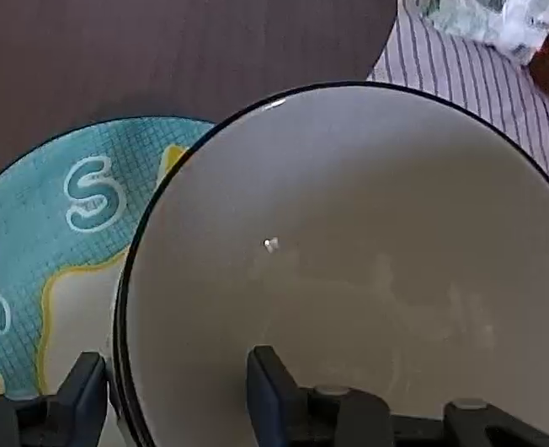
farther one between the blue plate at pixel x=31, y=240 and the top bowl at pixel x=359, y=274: The blue plate
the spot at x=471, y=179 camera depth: 7 in
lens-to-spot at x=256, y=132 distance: 6 in
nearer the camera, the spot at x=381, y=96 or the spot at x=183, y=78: The spot at x=381, y=96
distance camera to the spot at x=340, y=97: 7 in
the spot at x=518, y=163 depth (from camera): 7 in
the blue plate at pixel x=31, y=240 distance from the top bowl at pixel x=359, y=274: 5 in
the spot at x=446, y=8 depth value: 17 in
